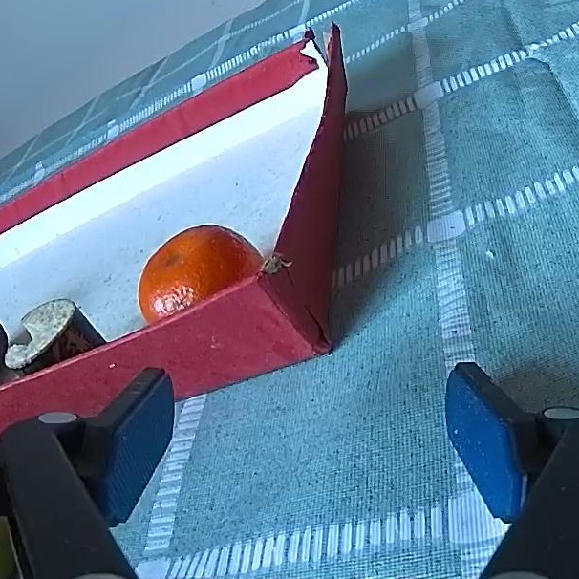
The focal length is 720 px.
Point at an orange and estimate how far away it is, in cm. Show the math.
Pixel: (199, 262)
Edges: (138, 292), (245, 239)
Apparent size = √((245 − 138)² + (292 − 239)²) = 119 px
True size ≈ 4.1 cm
Depth = focal length × true size / apparent size = 720 × 4.1 / 119 = 24.8 cm
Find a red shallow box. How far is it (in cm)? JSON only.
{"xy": [246, 155], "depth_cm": 36.7}
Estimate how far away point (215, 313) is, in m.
0.205
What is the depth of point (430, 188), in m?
0.257
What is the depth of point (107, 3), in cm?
90.4
